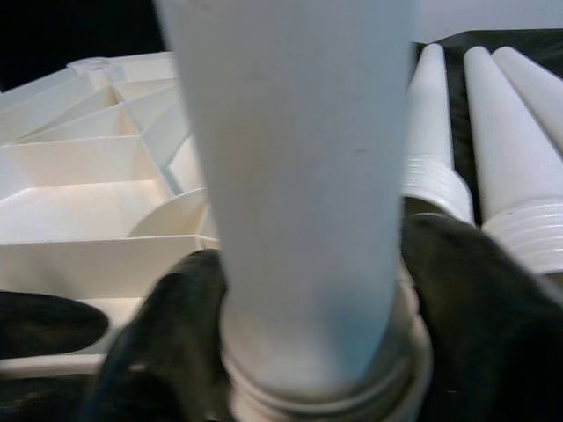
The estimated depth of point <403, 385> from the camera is 0.066 m.
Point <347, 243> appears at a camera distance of 0.056 m.
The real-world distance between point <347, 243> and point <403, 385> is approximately 0.032 m.
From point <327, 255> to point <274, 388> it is 0.030 m.
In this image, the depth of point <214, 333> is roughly 0.067 m.
